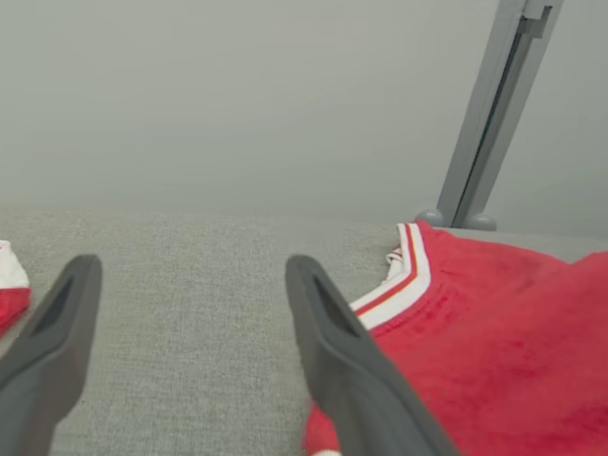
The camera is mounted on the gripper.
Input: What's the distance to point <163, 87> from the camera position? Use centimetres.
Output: 58.5
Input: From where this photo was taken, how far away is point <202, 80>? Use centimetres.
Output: 58.5
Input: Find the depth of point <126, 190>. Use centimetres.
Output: 64.7
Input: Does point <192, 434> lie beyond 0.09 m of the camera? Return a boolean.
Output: true
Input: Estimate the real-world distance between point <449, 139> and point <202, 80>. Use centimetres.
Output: 31.8
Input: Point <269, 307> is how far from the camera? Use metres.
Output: 0.266
